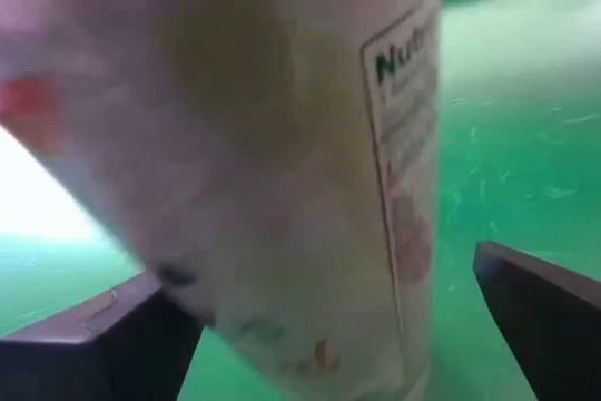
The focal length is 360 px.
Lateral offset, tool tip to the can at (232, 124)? Left: 22 millimetres
